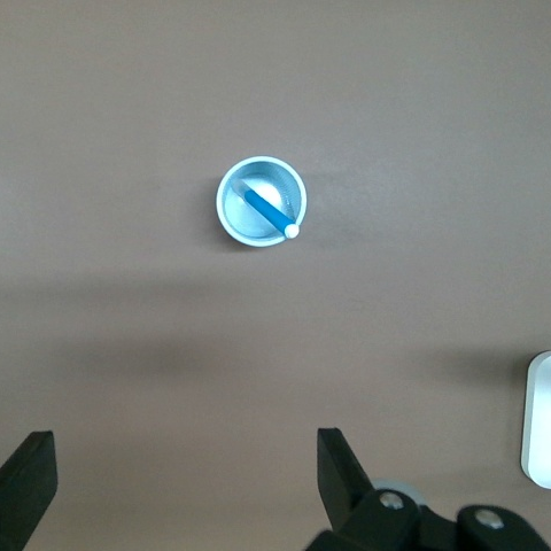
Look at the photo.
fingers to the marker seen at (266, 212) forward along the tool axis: 0.306 m
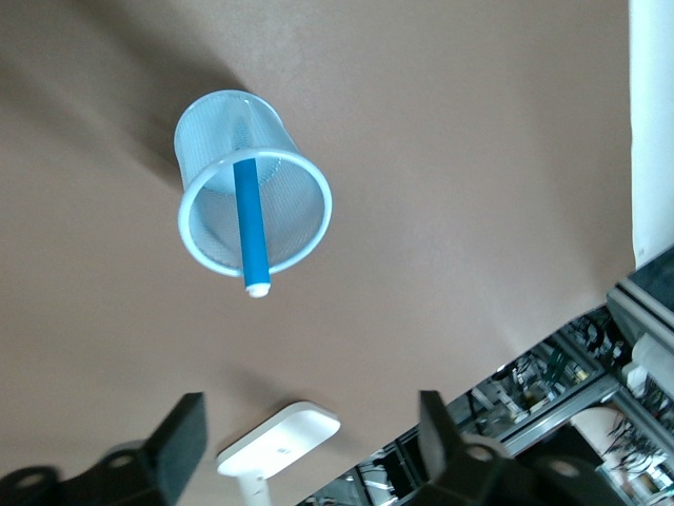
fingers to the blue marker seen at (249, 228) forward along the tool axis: 0.094 m
